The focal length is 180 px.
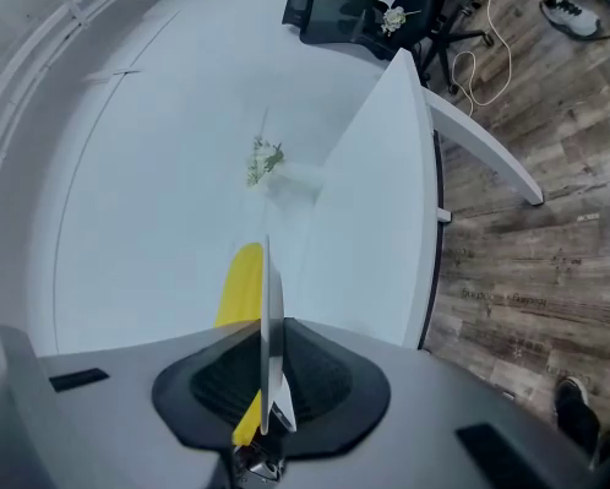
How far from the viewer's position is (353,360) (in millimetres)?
70

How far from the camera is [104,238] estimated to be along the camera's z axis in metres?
0.602

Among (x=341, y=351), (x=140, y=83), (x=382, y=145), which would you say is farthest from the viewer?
(x=140, y=83)

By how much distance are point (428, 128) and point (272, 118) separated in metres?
0.800

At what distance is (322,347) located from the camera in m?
0.080

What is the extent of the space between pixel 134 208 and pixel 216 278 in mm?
529

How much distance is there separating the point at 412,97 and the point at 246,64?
3.568 feet

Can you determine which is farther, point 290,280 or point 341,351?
point 290,280

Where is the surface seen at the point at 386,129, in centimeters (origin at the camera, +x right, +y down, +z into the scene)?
(15.0, -19.8, 28.5)

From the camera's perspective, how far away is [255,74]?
2.481 ft

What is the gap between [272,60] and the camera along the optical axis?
77.9cm

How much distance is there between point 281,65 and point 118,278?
1452mm

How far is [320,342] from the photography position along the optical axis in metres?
0.084

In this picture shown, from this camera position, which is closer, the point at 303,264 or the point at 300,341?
the point at 300,341

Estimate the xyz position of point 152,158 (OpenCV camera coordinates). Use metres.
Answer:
(-0.725, -0.409, 0.652)

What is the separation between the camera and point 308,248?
0.700m

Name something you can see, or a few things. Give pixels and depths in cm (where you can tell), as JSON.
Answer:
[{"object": "plate", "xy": [266, 310], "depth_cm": 10.4}, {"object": "corn", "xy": [241, 284]}]

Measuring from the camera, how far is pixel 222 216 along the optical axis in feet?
2.352
